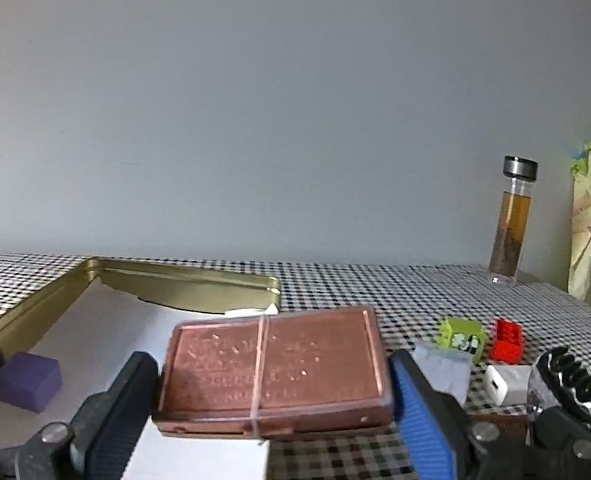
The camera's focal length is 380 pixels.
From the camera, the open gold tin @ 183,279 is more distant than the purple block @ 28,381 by 0.170 m.
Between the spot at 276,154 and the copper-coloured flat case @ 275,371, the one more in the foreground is the copper-coloured flat case @ 275,371.
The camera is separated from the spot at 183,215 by 0.540 m.
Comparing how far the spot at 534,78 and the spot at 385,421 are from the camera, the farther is the spot at 534,78.
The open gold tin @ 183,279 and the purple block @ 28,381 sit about 0.187 m from each other.
